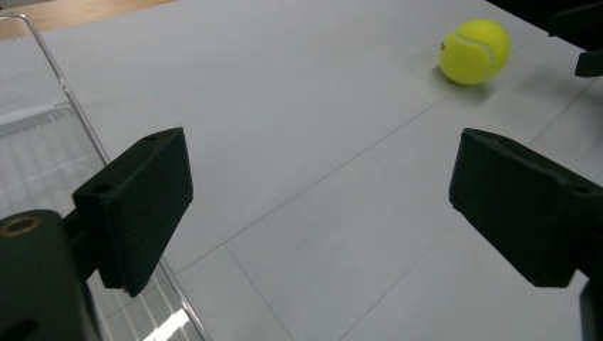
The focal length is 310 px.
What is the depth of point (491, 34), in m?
0.301
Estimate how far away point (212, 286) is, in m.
0.187
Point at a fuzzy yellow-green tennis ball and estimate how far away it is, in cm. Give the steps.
Location: (475, 46)
Opposite edges: (453, 30), (495, 72)
Size in pixels = √((495 - 453)² + (72 - 30)²) = 59 px
True size ≈ 6.1 cm
Distance from the camera = focal length × true size / size in pixels = 310 × 6.1 / 59 = 32.1 cm
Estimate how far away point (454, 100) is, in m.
0.333
